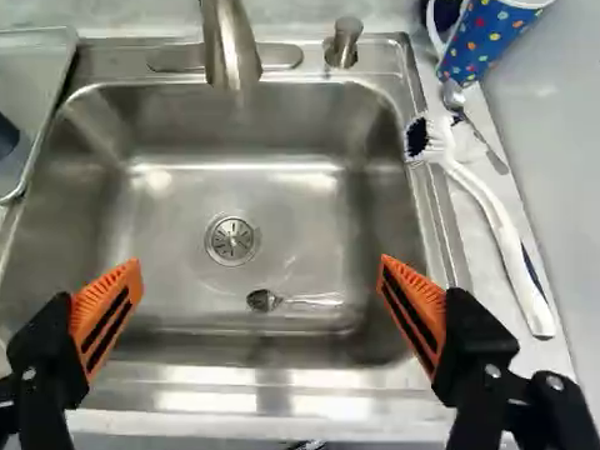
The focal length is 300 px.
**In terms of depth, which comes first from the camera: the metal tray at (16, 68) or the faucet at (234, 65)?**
The faucet.

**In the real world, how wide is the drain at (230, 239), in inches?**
4.2 inches.

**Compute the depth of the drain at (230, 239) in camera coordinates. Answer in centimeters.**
61.3 centimeters.

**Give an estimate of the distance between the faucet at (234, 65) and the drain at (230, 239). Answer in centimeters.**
41.1 centimeters.

